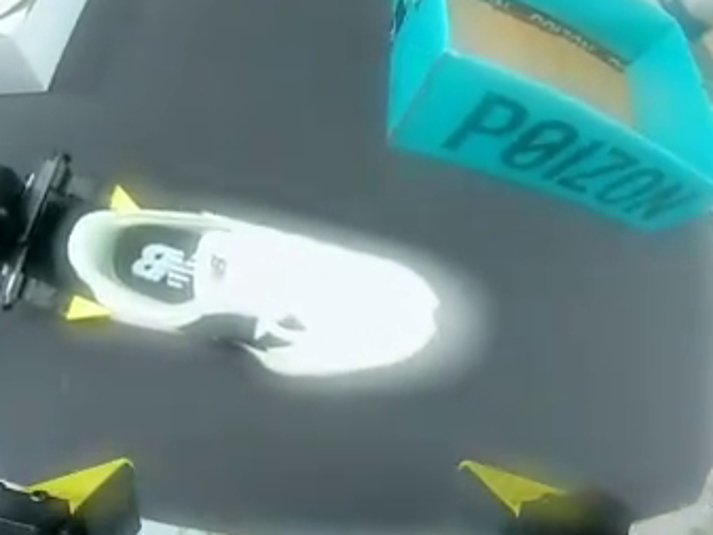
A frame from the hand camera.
With the gripper opened to 6 inches, will the sneaker fit between the fingers? Yes or no?
Yes.

Depth of the sneaker from the viewer? Use a full sentence.
The camera is separated from the sneaker by 12.3 inches.

